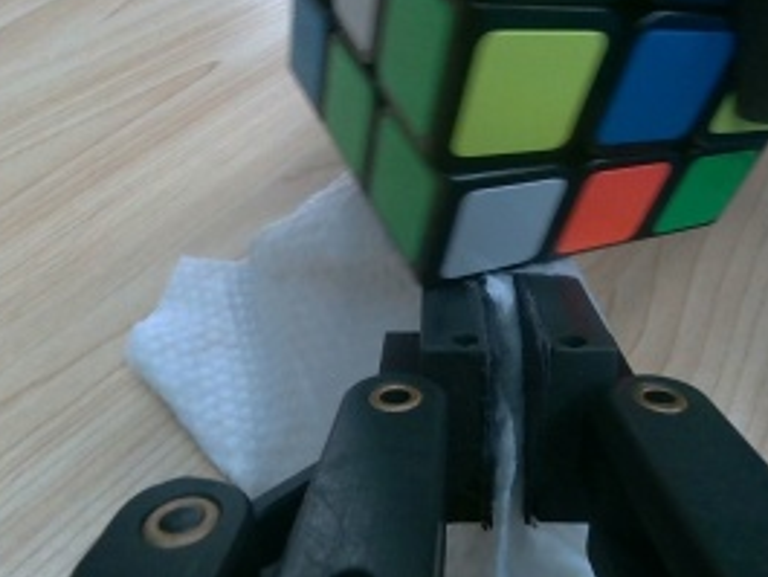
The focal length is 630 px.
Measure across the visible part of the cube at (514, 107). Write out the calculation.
Actual size ~ 6.1 cm
Endpoints: (314, 107), (731, 107)
Size in pixels = 731 - 314 = 417 px
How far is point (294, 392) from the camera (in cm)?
13.0
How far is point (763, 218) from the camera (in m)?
0.20
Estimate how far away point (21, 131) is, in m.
0.19
